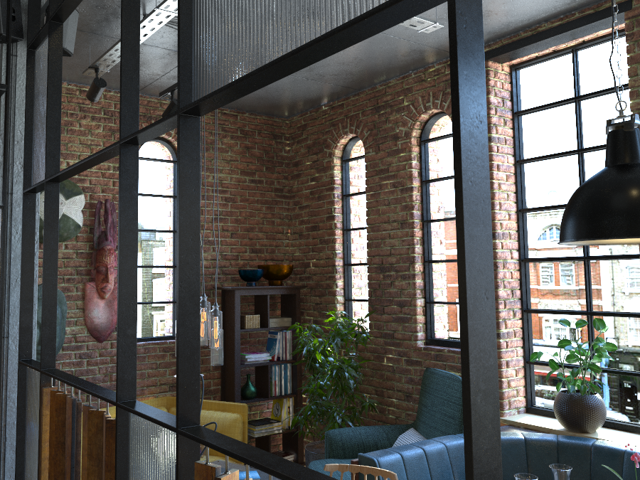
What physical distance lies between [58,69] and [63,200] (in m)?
2.65

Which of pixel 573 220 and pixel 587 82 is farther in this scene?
pixel 587 82

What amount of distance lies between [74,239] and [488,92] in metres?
3.26

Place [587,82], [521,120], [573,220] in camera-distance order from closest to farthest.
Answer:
1. [573,220]
2. [587,82]
3. [521,120]

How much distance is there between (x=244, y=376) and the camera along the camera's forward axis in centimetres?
571

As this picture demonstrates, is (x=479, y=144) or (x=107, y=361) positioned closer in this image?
(x=479, y=144)

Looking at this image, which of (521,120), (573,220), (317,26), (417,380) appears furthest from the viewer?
(417,380)

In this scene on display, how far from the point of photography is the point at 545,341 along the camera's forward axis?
4324 mm

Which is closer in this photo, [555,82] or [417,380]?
[555,82]

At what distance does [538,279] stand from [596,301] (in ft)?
1.34

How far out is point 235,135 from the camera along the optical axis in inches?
228

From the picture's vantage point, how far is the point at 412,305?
16.0 ft

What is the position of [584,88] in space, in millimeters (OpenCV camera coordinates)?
(1682, -970, 4137)

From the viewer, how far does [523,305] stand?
4404 mm

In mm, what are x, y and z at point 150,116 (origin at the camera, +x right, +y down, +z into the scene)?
(-1457, -1063, 5254)

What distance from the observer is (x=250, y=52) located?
115cm

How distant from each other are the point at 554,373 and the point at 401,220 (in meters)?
1.52

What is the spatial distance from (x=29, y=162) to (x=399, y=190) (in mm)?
3121

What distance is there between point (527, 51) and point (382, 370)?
2.58m

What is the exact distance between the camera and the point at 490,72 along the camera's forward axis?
14.3 feet

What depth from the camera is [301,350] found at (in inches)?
203

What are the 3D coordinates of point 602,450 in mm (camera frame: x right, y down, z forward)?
(1507, 1124, 3535)

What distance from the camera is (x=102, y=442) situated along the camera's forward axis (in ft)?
5.52
